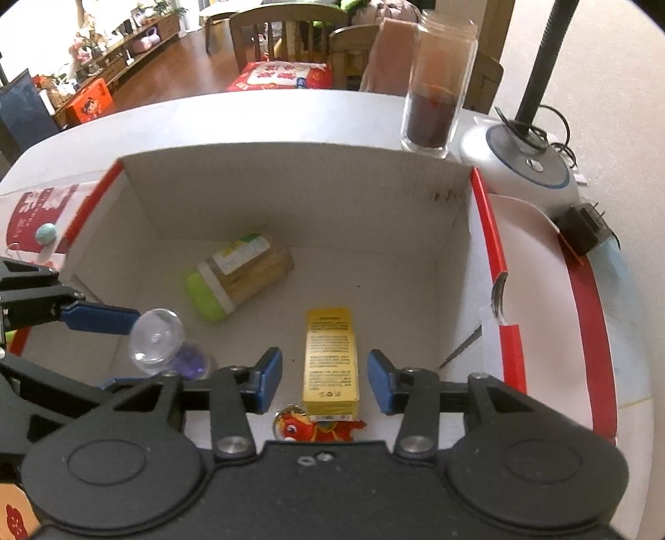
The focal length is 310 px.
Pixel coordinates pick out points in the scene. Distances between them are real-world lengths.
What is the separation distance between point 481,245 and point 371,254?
4.60 inches

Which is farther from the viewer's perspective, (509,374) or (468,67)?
(468,67)

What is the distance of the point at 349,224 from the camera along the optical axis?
0.24 m

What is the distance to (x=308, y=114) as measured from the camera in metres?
0.38

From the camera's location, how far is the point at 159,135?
0.38m

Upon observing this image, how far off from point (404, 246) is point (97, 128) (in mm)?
617

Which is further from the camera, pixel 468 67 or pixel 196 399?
pixel 468 67

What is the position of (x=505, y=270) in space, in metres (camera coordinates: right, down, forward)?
(0.088, -0.007, 0.134)

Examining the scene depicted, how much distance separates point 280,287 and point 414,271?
0.11m

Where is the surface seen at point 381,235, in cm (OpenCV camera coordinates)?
(4.4, -3.9, 24.5)

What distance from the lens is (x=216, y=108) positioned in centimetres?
40.6

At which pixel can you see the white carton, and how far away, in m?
(291, 182), 0.214 m

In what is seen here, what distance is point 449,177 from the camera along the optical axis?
0.19 m

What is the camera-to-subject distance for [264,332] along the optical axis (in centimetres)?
23.2

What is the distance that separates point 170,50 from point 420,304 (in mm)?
4205

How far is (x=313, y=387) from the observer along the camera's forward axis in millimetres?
167

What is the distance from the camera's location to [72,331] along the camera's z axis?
0.549 feet

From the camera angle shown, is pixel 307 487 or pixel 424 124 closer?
pixel 307 487
